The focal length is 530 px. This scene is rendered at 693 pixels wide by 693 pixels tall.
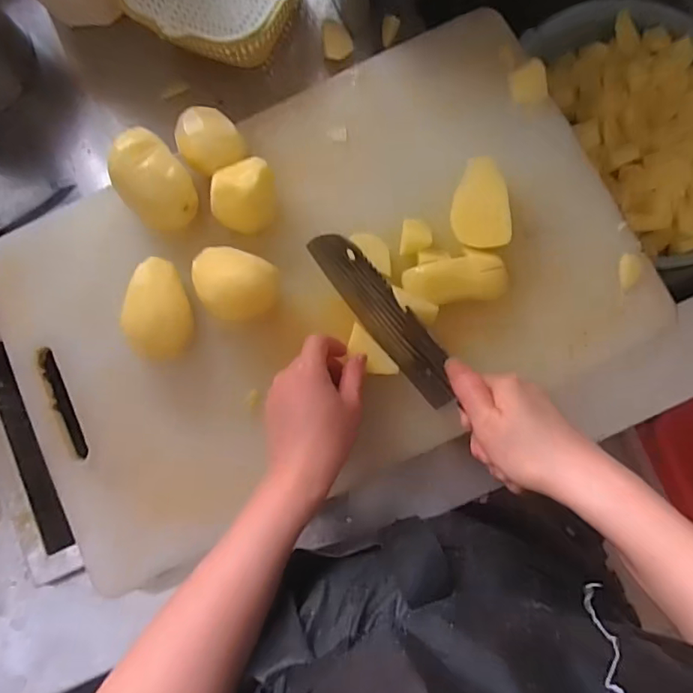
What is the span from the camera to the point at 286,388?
1.231ft

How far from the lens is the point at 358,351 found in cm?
43.5

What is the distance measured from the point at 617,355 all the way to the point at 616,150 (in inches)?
9.94

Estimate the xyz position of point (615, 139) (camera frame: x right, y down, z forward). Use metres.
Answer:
(0.288, -0.222, 0.566)

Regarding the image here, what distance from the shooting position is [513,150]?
1.521 ft

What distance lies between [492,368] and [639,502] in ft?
0.516

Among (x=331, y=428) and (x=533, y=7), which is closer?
(x=331, y=428)

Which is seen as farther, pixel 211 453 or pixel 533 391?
pixel 211 453

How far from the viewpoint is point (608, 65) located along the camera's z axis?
59.3 centimetres

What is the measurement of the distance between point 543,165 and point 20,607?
61.1 centimetres

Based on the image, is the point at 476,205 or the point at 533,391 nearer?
the point at 533,391

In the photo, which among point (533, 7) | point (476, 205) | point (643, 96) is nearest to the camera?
point (476, 205)

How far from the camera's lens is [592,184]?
1.491 ft

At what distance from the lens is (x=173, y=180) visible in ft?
1.420

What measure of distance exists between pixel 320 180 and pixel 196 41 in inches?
6.29

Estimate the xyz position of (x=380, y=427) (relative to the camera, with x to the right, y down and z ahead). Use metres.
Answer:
(0.028, 0.066, 0.431)

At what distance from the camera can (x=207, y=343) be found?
0.445m

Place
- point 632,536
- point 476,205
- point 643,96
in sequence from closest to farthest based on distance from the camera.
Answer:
point 632,536, point 476,205, point 643,96

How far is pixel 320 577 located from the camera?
33.9 centimetres

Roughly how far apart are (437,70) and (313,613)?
462 millimetres

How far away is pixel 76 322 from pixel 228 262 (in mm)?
169

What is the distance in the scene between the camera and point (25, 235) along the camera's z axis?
480 millimetres

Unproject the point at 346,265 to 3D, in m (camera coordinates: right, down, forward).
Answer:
(0.000, -0.064, 0.416)
